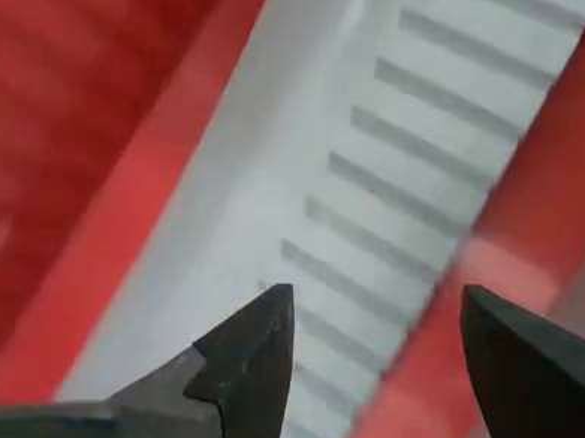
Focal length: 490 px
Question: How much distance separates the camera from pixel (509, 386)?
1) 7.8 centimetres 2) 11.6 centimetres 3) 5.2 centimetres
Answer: 1

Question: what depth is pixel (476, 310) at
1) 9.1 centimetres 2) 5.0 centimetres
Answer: 1

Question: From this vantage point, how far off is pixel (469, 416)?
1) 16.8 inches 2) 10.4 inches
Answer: 2

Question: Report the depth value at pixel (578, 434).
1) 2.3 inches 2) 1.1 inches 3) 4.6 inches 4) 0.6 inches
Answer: 1

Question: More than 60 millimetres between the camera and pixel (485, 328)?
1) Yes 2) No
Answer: 1

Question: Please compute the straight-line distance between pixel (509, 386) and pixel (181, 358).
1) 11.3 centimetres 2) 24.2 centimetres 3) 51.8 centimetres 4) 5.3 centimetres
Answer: 4

